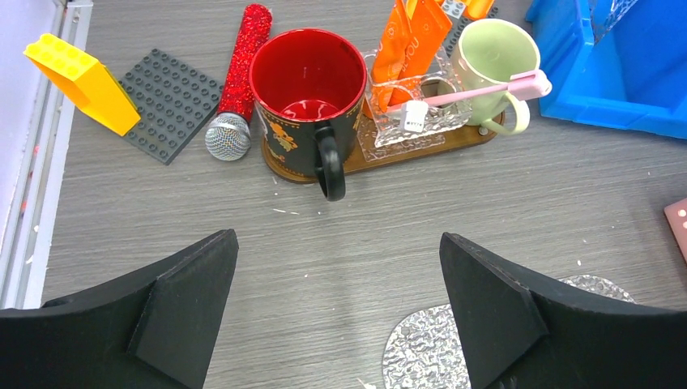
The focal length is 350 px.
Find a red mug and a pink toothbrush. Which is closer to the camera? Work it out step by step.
Red mug: at (309, 73), depth ≈ 37.3 cm
Pink toothbrush: at (528, 87), depth ≈ 27.8 cm
Depths: 27.8 < 37.3
Answer: pink toothbrush
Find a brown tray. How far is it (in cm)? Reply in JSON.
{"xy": [463, 138], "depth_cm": 42.5}
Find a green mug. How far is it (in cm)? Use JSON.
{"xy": [497, 53], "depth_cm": 40.4}
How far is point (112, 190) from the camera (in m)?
0.400
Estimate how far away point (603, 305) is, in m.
0.068
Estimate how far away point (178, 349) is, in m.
0.097
